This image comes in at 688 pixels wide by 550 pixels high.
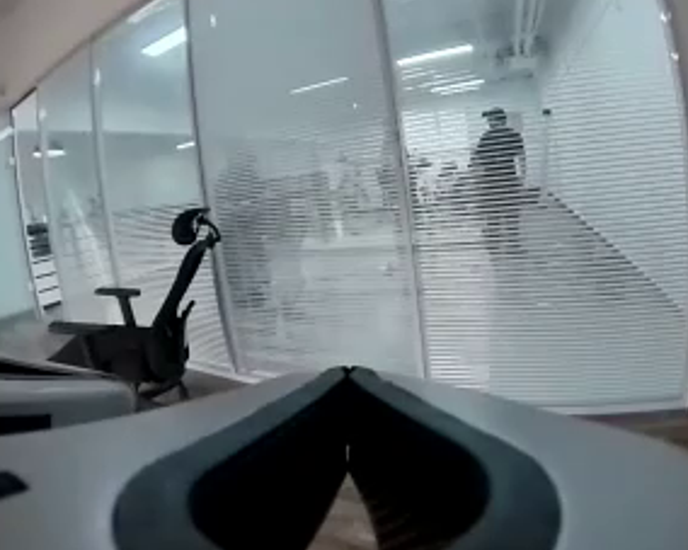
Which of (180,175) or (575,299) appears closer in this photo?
(575,299)

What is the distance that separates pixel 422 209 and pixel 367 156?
32.0 cm

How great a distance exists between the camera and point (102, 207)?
2397mm

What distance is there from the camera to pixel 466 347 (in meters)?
1.524

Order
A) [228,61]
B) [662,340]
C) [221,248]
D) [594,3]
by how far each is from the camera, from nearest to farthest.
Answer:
[594,3]
[662,340]
[228,61]
[221,248]

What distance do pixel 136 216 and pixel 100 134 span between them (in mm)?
710

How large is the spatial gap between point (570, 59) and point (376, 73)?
0.753m

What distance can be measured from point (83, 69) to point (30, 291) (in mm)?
2758

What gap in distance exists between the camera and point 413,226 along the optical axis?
4.792ft

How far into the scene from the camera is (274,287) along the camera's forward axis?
6.114ft

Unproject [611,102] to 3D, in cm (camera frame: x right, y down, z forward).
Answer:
(95.2, -56.0, 100.8)

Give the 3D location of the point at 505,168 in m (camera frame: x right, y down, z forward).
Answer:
(0.601, -0.377, 1.243)

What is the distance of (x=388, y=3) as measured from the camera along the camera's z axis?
1.202 m

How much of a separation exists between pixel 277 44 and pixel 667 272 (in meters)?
1.896

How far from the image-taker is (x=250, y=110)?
1.620 metres

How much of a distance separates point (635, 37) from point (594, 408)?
145.8cm

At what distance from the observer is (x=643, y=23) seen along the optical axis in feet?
2.812

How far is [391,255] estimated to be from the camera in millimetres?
1538

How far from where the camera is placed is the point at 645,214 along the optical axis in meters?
1.079

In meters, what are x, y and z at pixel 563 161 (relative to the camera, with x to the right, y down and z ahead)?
(0.795, -0.380, 1.150)

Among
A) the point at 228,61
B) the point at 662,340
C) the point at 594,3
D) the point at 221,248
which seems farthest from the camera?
the point at 221,248

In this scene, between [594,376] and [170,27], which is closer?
[594,376]
